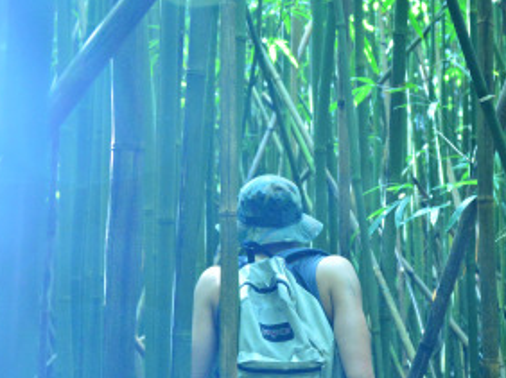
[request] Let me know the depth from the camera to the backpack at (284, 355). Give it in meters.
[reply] 3.3m
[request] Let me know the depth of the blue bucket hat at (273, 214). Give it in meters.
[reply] 3.5m
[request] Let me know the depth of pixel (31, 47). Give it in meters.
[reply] 1.8m
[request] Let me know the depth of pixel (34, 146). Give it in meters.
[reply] 1.8m
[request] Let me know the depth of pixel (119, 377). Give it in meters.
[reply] 2.3m
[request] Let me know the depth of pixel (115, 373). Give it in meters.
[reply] 2.3m
